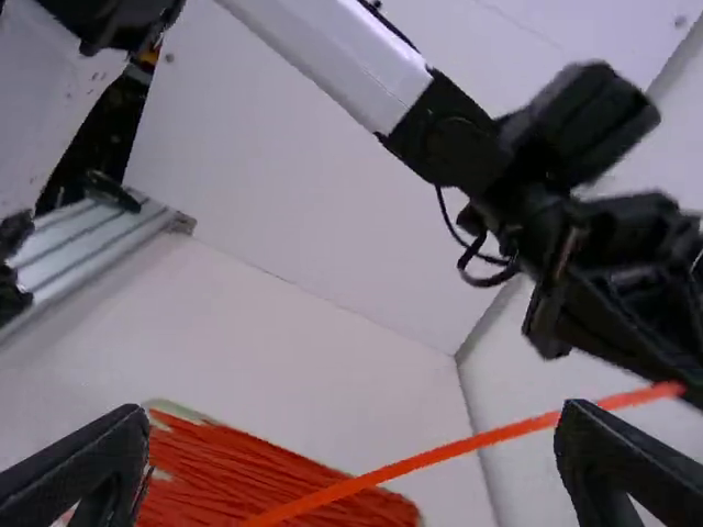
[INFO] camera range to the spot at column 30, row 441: 16 inches
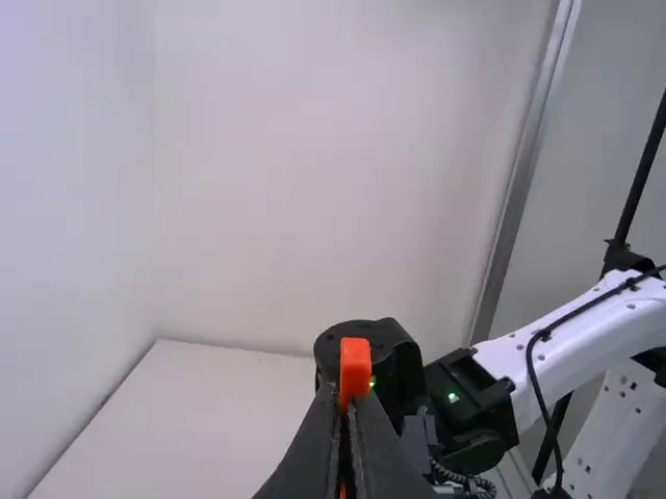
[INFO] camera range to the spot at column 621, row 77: 31 inches
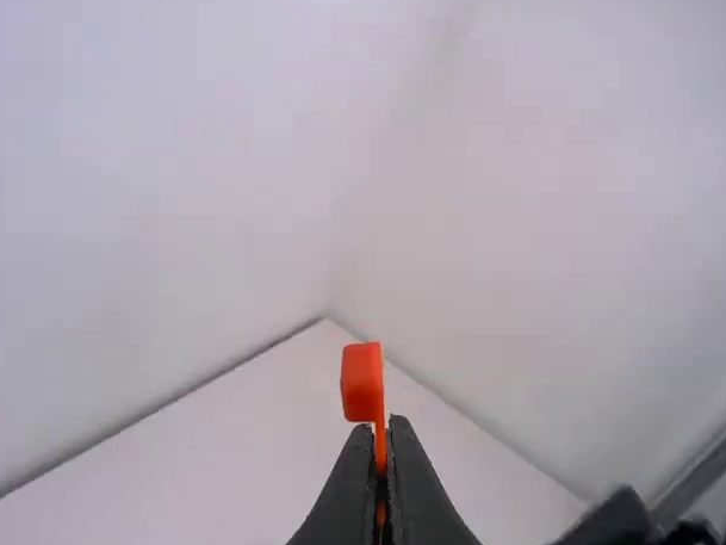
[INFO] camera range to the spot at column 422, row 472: 3 inches
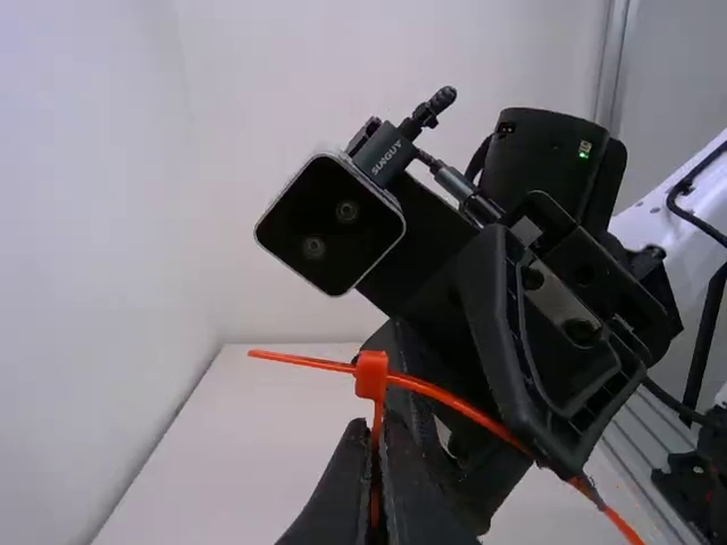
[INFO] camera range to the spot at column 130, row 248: 26 inches
